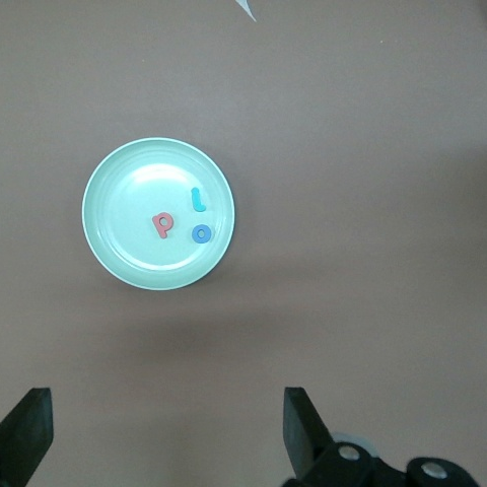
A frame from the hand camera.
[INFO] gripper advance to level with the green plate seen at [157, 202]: 14.6 in
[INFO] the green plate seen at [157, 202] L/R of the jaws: Left
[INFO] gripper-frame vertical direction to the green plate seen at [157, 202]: Up
